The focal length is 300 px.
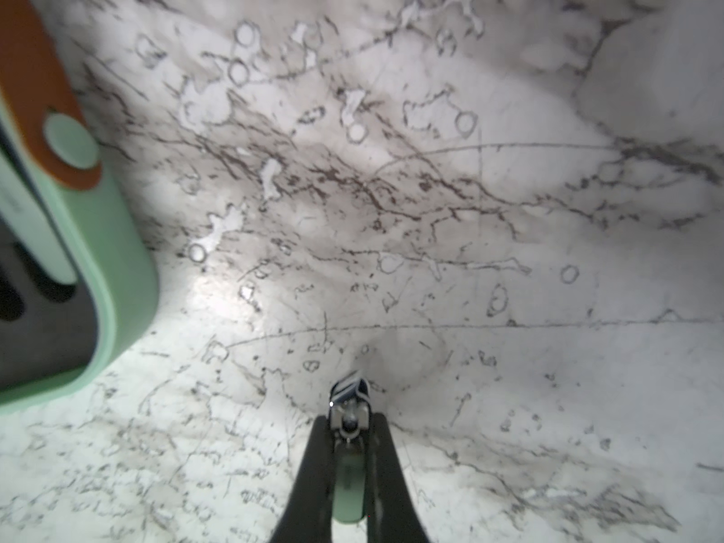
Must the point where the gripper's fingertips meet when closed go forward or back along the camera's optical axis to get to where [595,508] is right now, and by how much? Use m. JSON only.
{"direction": "forward", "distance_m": 0.029}

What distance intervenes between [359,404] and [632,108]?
110 mm

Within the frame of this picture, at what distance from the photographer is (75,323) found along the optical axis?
8.0 centimetres

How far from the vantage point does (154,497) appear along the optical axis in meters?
0.11

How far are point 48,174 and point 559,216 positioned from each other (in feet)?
0.42

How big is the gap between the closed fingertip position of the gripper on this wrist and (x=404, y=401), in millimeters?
22

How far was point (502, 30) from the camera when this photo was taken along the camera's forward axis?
7.9 centimetres

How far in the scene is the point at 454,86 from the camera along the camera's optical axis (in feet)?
0.27

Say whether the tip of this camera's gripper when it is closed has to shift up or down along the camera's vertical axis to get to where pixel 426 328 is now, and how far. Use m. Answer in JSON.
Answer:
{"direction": "up", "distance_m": 0.031}

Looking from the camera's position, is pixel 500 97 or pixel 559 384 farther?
pixel 559 384

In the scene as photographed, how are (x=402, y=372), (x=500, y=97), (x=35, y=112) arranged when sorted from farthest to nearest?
(x=402, y=372), (x=500, y=97), (x=35, y=112)

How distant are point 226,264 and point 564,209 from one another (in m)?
0.10

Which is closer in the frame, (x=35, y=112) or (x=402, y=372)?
(x=35, y=112)

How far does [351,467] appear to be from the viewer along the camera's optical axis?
0.09m

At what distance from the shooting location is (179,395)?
0.10m

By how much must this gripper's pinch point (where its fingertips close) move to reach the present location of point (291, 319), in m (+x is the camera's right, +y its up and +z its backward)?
(-0.019, 0.034, 0.000)

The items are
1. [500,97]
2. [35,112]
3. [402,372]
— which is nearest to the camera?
[35,112]

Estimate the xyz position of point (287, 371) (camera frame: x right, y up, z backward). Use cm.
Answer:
(-2.5, -3.1, -10.2)

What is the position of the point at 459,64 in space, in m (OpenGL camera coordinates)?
(0.025, 0.051, -0.080)

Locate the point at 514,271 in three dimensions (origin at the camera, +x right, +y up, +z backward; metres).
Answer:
(0.047, 0.000, -0.096)

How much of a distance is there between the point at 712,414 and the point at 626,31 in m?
0.12

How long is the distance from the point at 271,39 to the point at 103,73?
4.4 cm

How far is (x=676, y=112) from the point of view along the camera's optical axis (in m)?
0.09

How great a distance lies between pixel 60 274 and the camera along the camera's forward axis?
0.255 feet

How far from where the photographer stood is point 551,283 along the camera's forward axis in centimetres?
9.8
